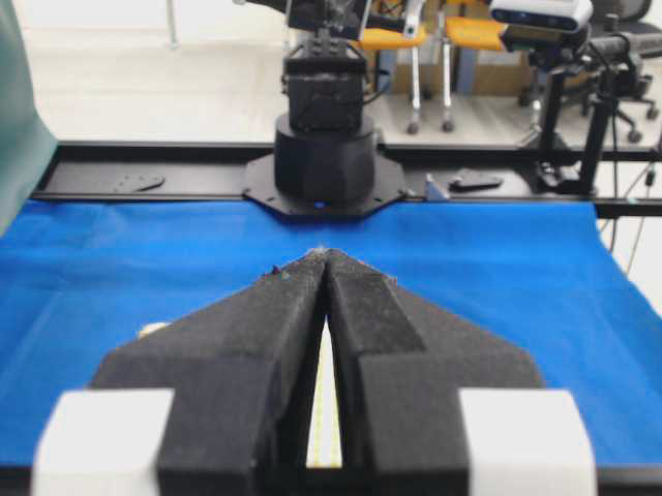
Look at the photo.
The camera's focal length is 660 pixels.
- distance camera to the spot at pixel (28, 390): 0.09 metres
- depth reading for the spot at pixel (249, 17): 3.99 metres
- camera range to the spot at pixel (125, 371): 0.06 metres
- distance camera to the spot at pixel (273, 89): 3.40 metres
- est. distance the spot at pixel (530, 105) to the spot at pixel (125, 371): 3.37 metres
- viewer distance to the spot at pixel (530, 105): 3.19 metres
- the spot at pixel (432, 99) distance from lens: 3.23 metres
